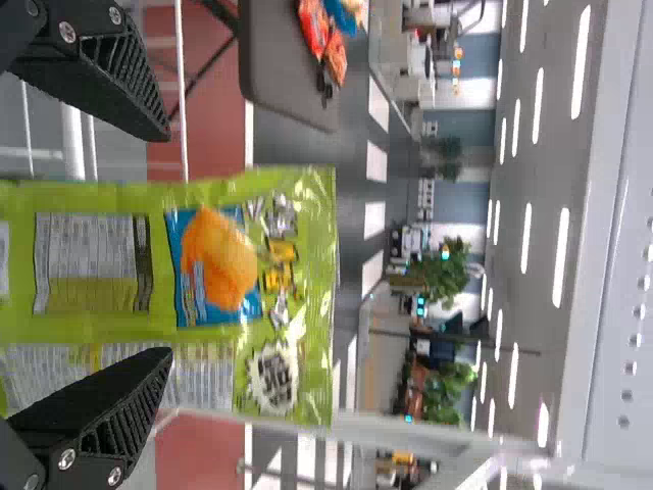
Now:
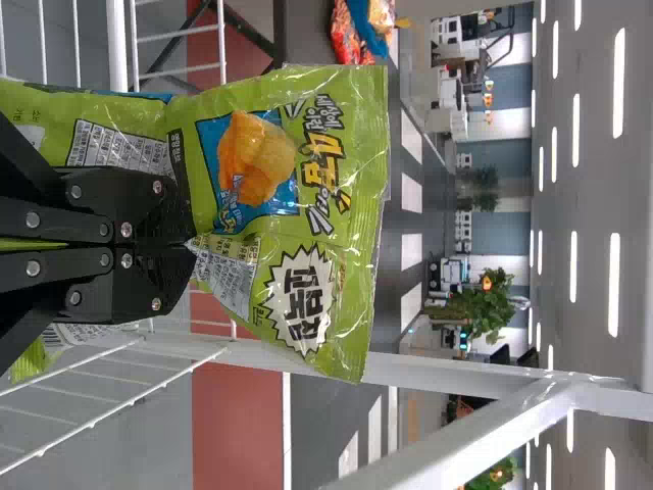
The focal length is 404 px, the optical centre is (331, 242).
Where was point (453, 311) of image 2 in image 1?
[412, 279]
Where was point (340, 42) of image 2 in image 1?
[308, 23]
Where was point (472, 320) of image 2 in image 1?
[430, 287]
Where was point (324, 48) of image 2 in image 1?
[292, 28]
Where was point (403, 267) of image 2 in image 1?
[365, 235]
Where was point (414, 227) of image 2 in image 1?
[378, 195]
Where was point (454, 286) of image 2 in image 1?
[414, 253]
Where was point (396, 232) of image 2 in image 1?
[360, 200]
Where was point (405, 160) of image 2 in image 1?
[371, 131]
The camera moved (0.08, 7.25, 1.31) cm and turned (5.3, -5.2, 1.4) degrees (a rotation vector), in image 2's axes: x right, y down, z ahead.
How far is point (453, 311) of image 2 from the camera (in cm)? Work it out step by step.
Same point in image 1: (412, 279)
Lens distortion: small
Corrected for the turn = (412, 279) rotated by (-5.3, 5.2, -1.4) degrees = (454, 316)
Disparity in y = 316 - 311 = 5 px, too small to triangulate
Depth ~ 750.0 cm
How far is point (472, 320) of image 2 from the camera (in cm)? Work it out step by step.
Same point in image 1: (430, 287)
Lens distortion: small
Corrected for the turn = (430, 287) rotated by (-5.3, 5.2, -1.4) degrees = (473, 324)
Disparity in y = 324 - 320 = 4 px, too small to triangulate
Depth ~ 729.5 cm
